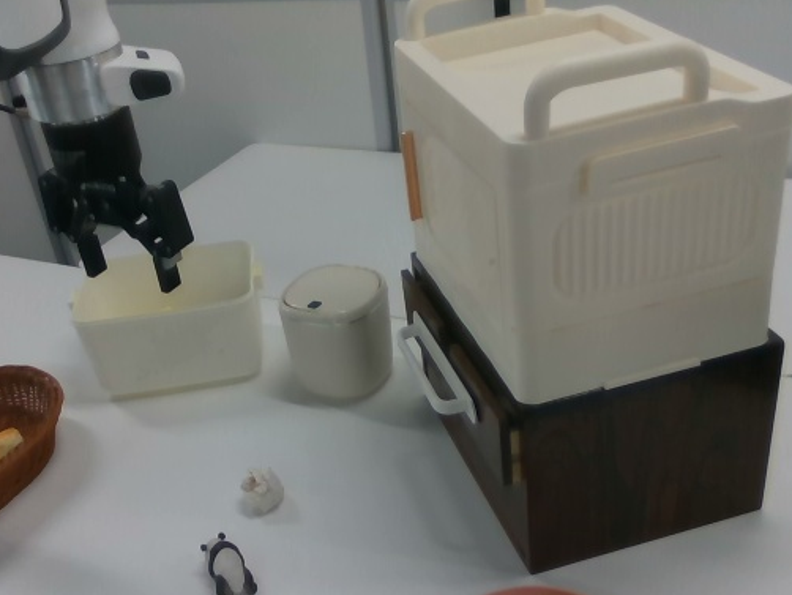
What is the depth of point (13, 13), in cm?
66.5
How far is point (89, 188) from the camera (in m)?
0.84
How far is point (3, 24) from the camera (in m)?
0.66
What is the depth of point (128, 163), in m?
0.81
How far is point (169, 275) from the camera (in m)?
0.86
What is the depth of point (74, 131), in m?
0.79
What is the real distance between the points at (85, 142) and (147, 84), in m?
0.07
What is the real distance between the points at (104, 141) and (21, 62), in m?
0.11
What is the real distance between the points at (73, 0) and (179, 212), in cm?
18.7
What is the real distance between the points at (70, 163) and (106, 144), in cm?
3.5
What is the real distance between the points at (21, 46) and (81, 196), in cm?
19.3
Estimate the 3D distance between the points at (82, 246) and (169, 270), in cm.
10.0
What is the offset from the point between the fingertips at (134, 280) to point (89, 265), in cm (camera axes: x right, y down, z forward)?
-4.5, -1.4, 0.6
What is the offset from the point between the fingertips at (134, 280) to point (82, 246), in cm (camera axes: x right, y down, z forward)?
-4.7, -3.0, -0.6
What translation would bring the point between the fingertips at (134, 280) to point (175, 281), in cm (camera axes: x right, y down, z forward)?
4.5, 0.5, -3.4
